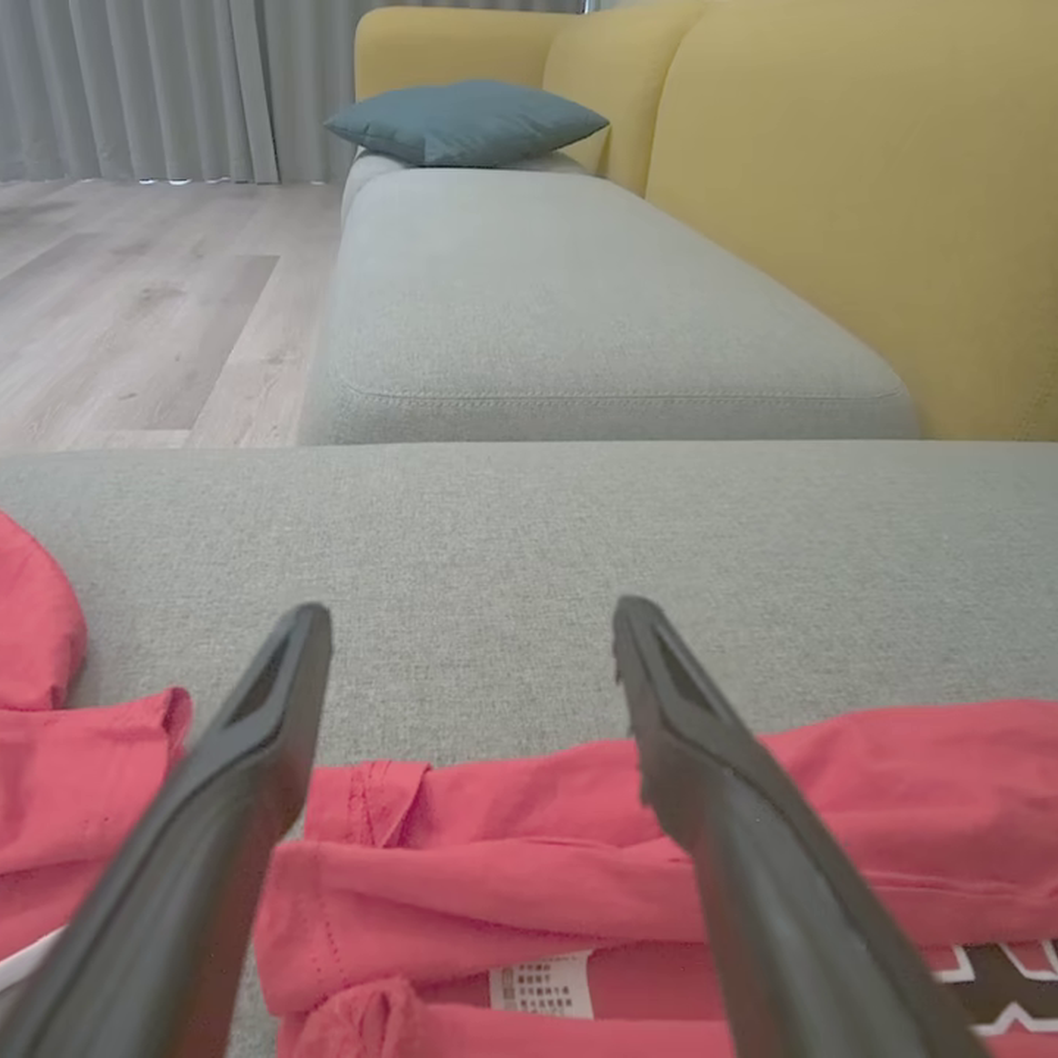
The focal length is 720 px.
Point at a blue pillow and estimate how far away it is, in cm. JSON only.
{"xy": [470, 121], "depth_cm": 150.1}
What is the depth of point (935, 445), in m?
0.460
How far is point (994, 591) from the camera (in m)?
0.307
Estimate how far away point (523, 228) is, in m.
0.970
